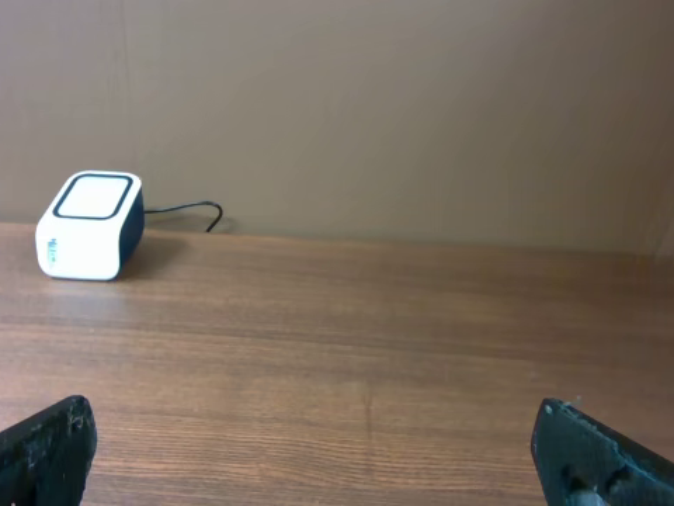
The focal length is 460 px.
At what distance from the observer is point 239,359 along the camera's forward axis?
391 mm

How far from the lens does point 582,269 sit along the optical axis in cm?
61.5

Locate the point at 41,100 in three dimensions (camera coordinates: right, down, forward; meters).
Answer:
(-0.370, -0.191, 0.547)

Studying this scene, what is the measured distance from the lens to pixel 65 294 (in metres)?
0.454

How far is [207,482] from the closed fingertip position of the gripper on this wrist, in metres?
0.229

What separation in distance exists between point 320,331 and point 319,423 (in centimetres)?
11.6

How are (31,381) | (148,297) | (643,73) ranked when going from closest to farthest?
(31,381), (148,297), (643,73)

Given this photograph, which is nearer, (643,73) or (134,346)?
(134,346)

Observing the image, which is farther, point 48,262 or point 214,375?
point 48,262

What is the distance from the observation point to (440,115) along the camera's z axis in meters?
0.579

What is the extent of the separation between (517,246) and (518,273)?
0.286ft

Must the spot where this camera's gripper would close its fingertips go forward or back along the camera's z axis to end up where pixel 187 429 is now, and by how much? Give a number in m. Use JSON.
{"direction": "forward", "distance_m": 0.221}

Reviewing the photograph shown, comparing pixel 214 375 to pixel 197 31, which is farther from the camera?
pixel 197 31

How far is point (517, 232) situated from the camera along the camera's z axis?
0.652 meters

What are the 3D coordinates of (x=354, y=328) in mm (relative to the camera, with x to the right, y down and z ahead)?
(17, 73, 448)

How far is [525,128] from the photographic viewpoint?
1.937ft

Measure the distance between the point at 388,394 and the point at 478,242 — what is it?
35.3cm

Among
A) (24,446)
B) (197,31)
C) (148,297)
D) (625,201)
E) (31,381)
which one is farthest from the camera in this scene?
(625,201)

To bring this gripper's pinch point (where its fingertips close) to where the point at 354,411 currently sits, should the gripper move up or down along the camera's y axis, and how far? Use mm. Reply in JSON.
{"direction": "down", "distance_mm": 86}

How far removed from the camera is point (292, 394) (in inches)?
14.09

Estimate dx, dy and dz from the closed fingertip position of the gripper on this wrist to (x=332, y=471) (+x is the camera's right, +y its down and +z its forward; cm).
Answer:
(0.2, 10.8, 20.3)

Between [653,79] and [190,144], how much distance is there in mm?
582

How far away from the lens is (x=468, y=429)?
342mm

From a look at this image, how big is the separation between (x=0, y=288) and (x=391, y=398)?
408mm

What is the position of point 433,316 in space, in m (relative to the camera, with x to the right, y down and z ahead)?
(0.099, 0.066, 0.476)

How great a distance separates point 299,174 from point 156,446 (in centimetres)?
38.9

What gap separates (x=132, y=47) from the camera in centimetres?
52.7
